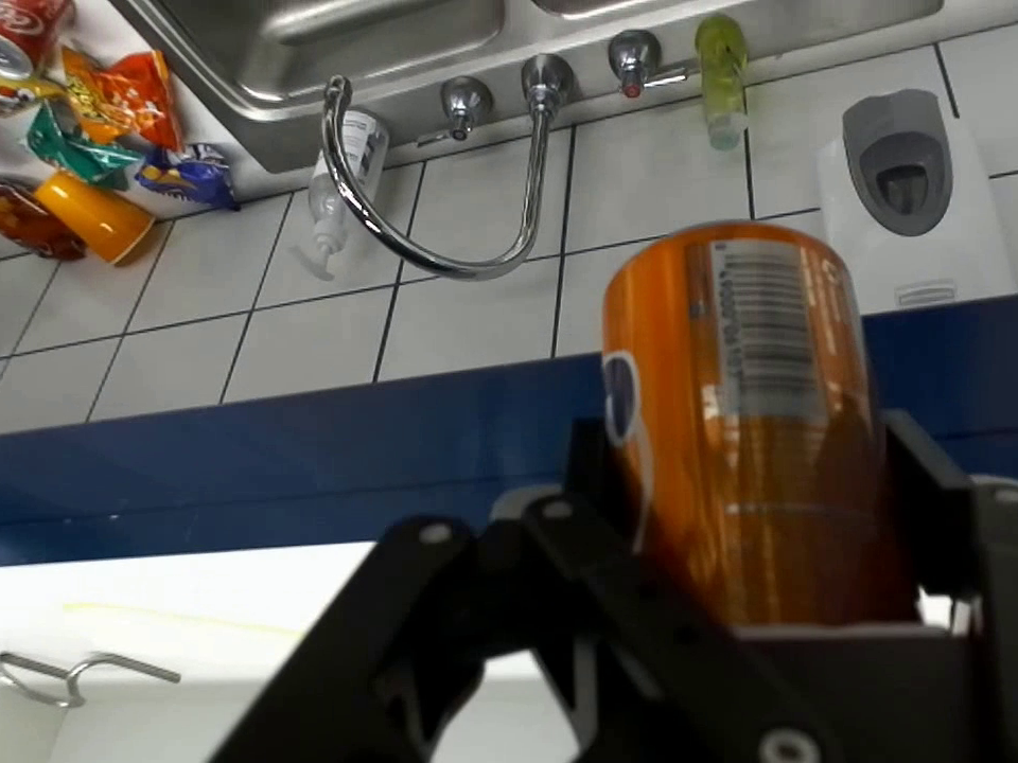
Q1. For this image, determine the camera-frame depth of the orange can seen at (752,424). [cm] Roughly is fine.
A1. Roughly 14 cm.

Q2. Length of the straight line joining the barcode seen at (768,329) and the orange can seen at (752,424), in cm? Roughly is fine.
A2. Close to 2 cm.

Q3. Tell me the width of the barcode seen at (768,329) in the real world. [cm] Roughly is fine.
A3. About 2 cm.

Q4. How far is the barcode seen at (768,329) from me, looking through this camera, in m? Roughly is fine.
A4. The camera is 0.14 m from the barcode seen at (768,329).

